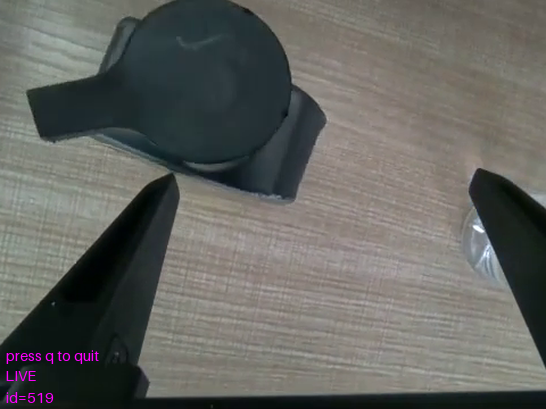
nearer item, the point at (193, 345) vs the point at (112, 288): the point at (112, 288)
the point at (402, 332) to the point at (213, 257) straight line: 124mm
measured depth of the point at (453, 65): 218mm
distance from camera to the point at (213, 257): 204mm
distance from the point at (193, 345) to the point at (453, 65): 224mm
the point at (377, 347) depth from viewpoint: 221mm
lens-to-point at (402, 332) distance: 223mm
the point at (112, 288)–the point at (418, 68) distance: 207mm
